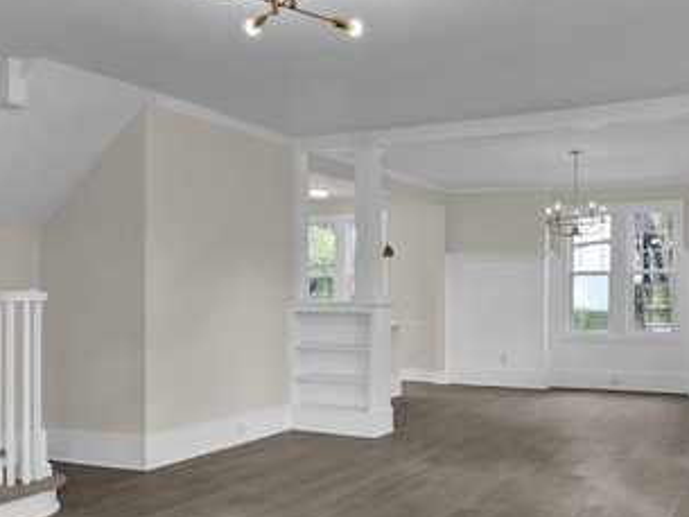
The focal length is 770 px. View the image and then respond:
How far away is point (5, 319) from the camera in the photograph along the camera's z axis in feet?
15.9

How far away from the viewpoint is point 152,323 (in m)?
5.78

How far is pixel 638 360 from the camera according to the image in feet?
31.4

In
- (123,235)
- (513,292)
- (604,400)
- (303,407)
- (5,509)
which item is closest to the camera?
(5,509)

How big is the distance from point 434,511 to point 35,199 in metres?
3.72

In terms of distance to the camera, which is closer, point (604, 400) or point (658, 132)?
point (658, 132)

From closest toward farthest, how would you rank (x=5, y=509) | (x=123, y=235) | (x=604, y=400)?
(x=5, y=509), (x=123, y=235), (x=604, y=400)

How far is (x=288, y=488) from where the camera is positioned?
16.4 ft

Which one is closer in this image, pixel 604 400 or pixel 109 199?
pixel 109 199

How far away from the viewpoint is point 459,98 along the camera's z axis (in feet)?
19.1

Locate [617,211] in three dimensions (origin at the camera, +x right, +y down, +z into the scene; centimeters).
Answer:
(360, -62, 983)

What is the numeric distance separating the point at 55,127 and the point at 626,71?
12.7 feet

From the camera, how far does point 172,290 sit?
5.98 meters

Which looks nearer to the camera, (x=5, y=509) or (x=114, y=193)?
(x=5, y=509)

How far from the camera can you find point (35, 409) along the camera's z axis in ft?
15.3

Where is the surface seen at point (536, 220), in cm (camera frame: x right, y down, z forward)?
(261, -52, 1024)

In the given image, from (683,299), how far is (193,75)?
22.4ft

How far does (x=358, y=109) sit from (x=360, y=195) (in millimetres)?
1061

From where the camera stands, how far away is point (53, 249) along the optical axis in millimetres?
6186

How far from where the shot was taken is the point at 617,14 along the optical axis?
4.02 m

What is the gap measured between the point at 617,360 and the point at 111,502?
22.9ft

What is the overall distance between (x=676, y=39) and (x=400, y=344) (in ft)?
23.5

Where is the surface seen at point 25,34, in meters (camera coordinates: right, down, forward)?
(-1.81, -1.28, 4.74)
